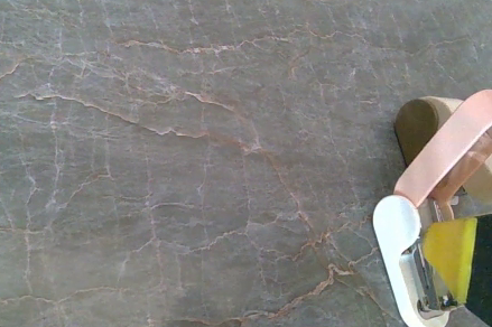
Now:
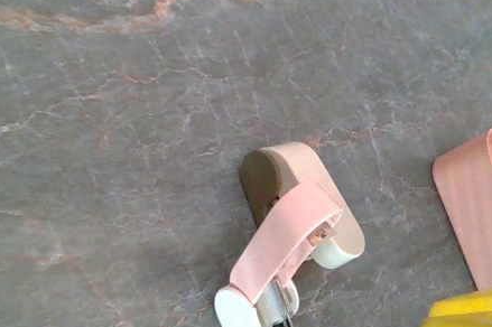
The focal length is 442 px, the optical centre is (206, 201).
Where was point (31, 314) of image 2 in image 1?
[237, 184]
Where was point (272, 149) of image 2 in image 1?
[431, 97]
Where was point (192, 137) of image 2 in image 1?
[356, 86]
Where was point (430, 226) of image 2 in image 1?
out of view
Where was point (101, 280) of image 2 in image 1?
[286, 174]
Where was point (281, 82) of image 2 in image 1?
[429, 61]
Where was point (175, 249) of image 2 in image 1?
[342, 168]
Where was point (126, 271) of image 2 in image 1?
[304, 173]
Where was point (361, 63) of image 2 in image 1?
out of view
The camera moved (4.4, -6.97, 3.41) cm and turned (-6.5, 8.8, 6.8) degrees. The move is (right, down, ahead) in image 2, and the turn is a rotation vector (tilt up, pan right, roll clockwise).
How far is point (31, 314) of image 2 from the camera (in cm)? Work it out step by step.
In image 1: (237, 184)
Lens distortion: small
With the camera's turn undone = (237, 184) rotated by (6.5, -8.8, -6.8) degrees = (164, 134)
Disparity in y = 134 - 314 = -180 px
Pixels from centre = 134 - 201 = -67 px
Depth = (focal length * move down - pixels from centre * move ahead) / disparity = (442 * (-6.97) - (-67) * 3.41) / (-180) = (-3080.74 - (-228.47)) / (-180) = -2852.27 / (-180) = 15.8 cm
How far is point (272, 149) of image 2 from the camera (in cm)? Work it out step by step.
In image 1: (431, 97)
Lens distortion: small
With the camera's turn undone = (431, 97) rotated by (6.5, -8.8, -6.8) degrees = (341, 29)
Disparity in y = 29 - 149 = -120 px
Pixels from centre = 29 - 201 = -172 px
Depth = (focal length * move down - pixels from centre * move ahead) / disparity = (442 * (-6.97) - (-172) * 3.41) / (-120) = (-3080.74 - (-586.52)) / (-120) = -2494.22 / (-120) = 20.8 cm
